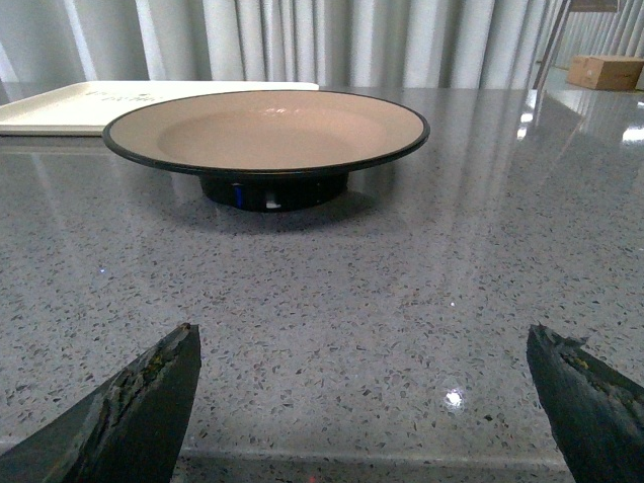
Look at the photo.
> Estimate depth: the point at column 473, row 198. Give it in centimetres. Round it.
Maybe 29 cm.
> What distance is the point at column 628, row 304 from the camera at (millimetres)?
Its depth is about 189 mm.
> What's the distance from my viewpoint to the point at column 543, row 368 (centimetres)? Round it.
Maybe 9 cm.
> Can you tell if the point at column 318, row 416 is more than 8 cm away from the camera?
yes
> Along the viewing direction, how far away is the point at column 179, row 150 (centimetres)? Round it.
About 29 cm.
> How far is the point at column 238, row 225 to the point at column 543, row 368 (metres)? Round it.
Around 0.20 m.
